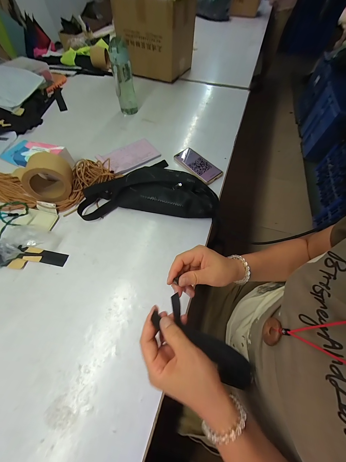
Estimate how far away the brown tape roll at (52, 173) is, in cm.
46.4
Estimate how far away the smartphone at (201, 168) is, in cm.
58.0
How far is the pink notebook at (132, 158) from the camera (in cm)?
59.4
